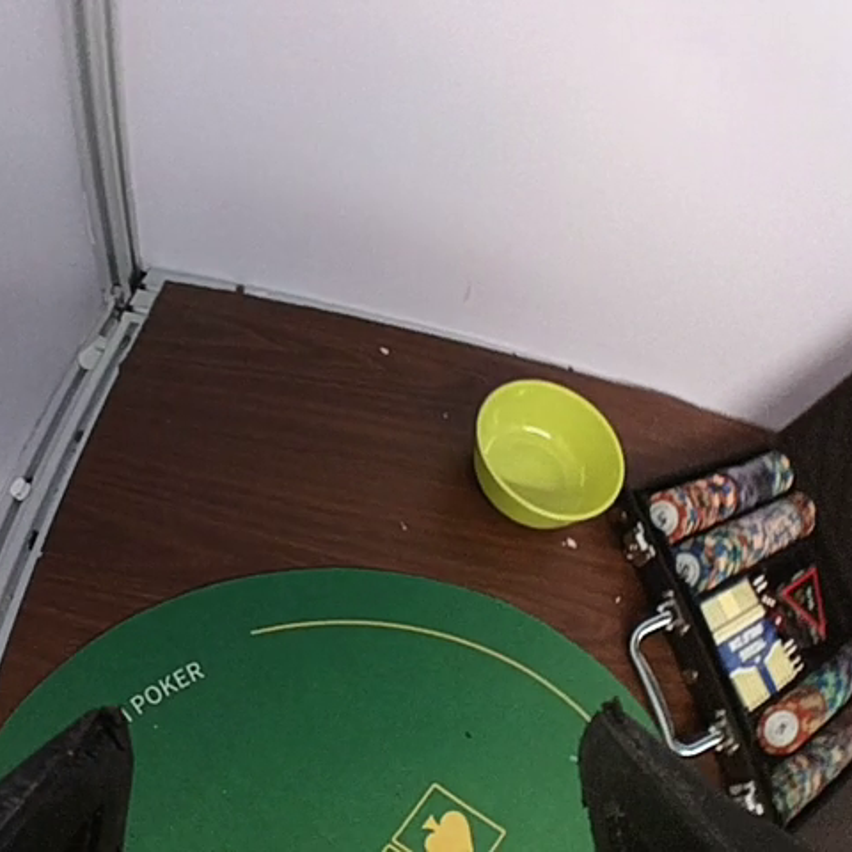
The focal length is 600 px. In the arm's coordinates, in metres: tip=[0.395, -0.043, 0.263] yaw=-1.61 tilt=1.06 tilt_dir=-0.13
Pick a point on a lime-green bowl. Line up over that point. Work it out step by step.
Lime-green bowl: at (547, 453)
Spot straight below the gripper: (289, 792)
Offset right in the image: about 0.183 m
Offset up in the image: about 0.236 m
Image right, in the arm's axes = (cos(yaw), sin(yaw)) = (cos(-1.61), sin(-1.61)) = (-0.039, -0.999)
Image up, in the arm's axes = (-sin(yaw), cos(yaw)) = (0.999, -0.039)
Move = offset right * image right + offset up * image up = 0.183 * (-0.039, -0.999) + 0.236 * (0.999, -0.039) = (0.229, -0.192) m
New position = tip + move = (0.395, -0.043) + (0.229, -0.192) = (0.624, -0.235) m
Distance to move = sqrt(0.229^2 + (-0.192)^2) = 0.299 m
Lined up before the move (within 0.02 m)? 0.299 >= 0.02, so no
